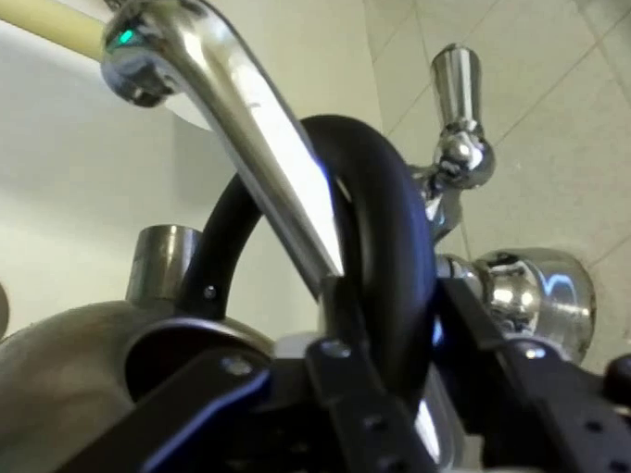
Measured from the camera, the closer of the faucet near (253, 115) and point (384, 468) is point (384, 468).
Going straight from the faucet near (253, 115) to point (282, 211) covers 1.0 in.
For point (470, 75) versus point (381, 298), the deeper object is point (470, 75).
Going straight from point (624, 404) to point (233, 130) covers 4.3 in.
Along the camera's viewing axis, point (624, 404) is 4.7 in out.
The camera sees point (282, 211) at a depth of 6.9 in.
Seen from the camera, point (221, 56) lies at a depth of 7.0 in.
